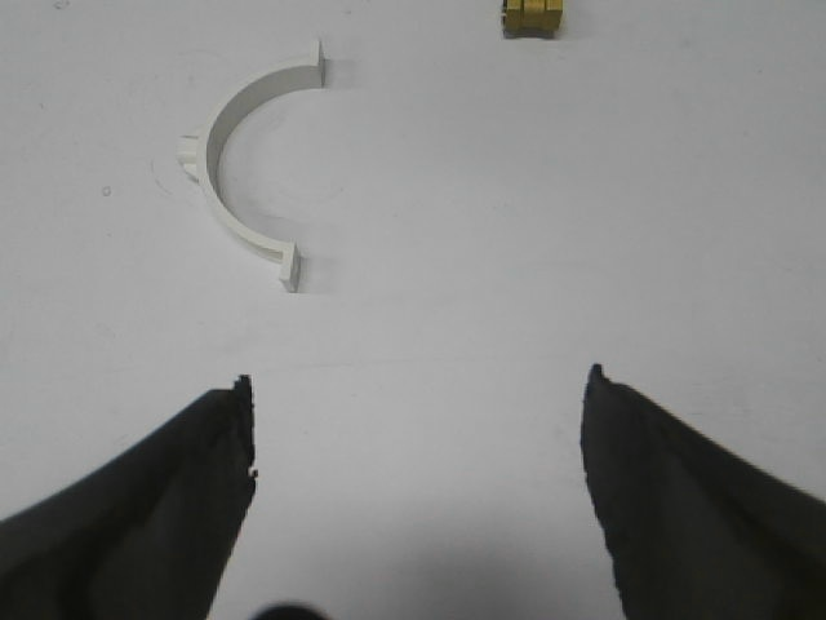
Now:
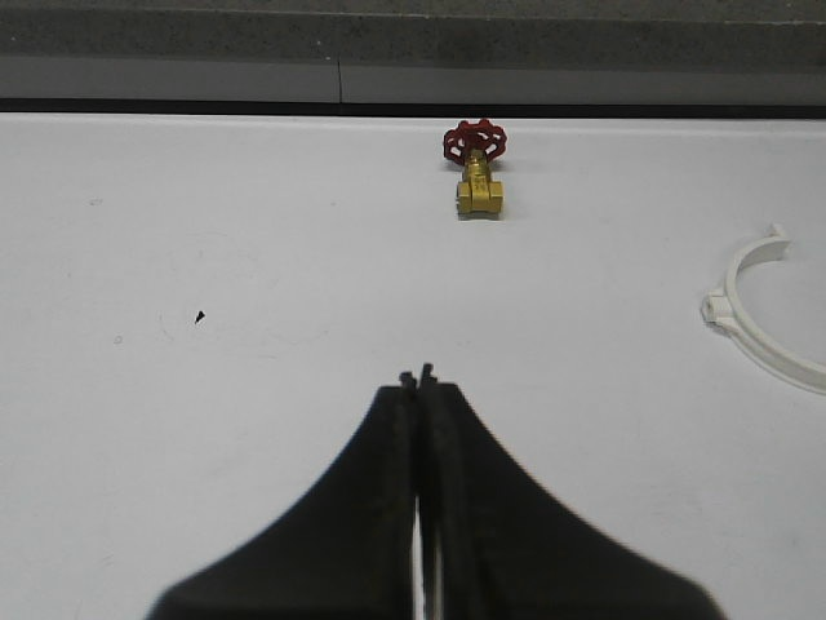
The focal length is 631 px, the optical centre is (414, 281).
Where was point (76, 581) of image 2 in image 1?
[91, 461]
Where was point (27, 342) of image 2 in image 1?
[6, 192]
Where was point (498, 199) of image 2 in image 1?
[556, 13]
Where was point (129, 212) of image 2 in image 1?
[102, 20]
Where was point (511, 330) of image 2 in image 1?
[558, 192]
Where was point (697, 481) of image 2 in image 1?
[749, 380]
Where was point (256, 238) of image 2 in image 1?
[256, 60]
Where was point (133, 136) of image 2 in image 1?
out of view
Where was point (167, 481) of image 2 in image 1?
[174, 358]
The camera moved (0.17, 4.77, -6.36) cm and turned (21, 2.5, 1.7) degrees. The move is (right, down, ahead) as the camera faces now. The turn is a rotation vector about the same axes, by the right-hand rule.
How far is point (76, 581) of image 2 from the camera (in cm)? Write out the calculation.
Same point in image 1: (91, 461)
Lens distortion: small
Corrected for the turn = (91, 461) rotated by (-21, -2.5, -1.7) degrees = (-7, 779)
Disparity in y = 779 - 581 = 198 px
Pixels from centre = 779 - 281 = 498 px
Depth = (focal length × move down - pixels from centre × move ahead) / disparity = (631 × 4.77 - 498 × (-6.36)) / 198 = (3009.87 - (-3167.28)) / 198 = 6177.15 / 198 = 31.2 cm
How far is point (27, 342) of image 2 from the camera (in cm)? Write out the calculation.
Same point in image 1: (6, 192)
Lens distortion: small
Corrected for the turn = (6, 192) rotated by (-21, -2.5, -1.7) degrees = (-42, 441)
Disparity in y = 441 - 342 = 99 px
Pixels from centre = 441 - 281 = 160 px
Depth = (focal length × move down - pixels from centre × move ahead) / disparity = (631 × 4.77 - 160 × (-6.36)) / 99 = (3009.87 - (-1017.6)) / 99 = 4027.47 / 99 = 40.7 cm
